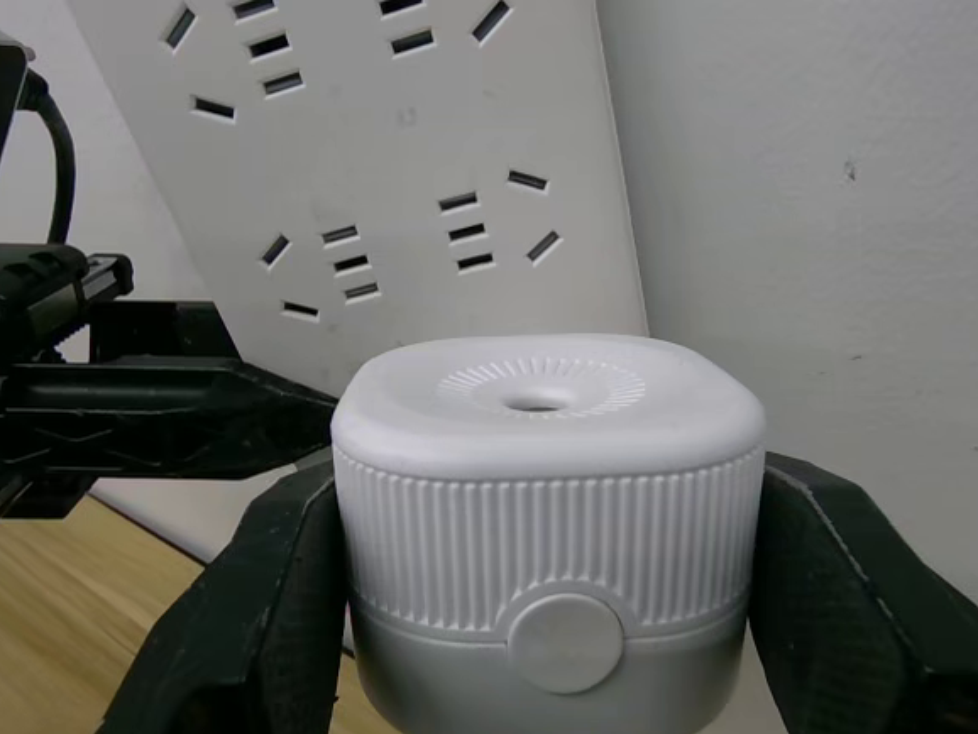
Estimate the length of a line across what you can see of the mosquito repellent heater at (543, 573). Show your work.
True size: about 4.9 cm
Edge pixels: (349, 573), (752, 573)
Size in pixels = 752 - 349 = 403 px
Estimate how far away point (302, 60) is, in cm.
11.2
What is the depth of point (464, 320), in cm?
13.7
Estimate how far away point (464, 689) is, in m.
0.08
